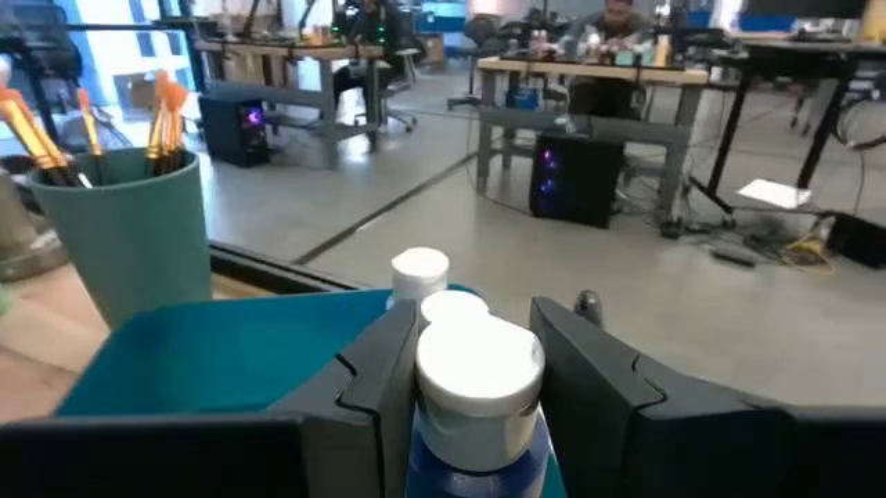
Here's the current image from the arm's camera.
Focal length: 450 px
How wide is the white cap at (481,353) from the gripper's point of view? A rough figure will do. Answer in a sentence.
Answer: In reality, the white cap at (481,353) is 25 mm wide.
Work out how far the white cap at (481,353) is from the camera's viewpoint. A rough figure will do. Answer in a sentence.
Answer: The camera is separated from the white cap at (481,353) by 89 mm.
